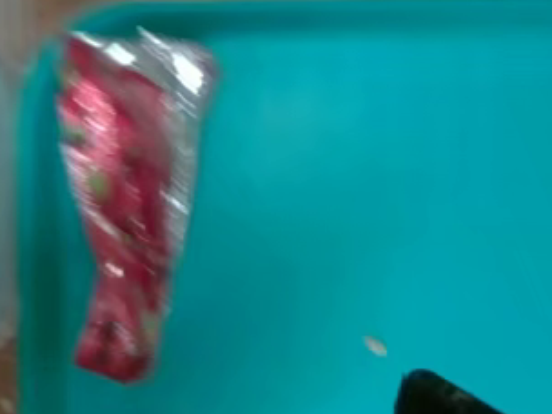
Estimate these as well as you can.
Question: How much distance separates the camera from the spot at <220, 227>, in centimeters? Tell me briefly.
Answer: The camera sees the spot at <220, 227> at a depth of 24.6 cm.

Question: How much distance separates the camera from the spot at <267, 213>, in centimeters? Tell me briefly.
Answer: The camera sees the spot at <267, 213> at a depth of 24.9 cm.

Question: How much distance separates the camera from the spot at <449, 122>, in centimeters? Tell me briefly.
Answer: The camera sees the spot at <449, 122> at a depth of 25.8 cm.

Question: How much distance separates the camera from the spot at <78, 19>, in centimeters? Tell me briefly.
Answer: The camera sees the spot at <78, 19> at a depth of 22.0 cm.

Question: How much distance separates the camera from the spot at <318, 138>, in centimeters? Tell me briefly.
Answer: The camera sees the spot at <318, 138> at a depth of 25.0 cm.

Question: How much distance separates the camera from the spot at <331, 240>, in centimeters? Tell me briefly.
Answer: The camera sees the spot at <331, 240> at a depth of 25.4 cm.

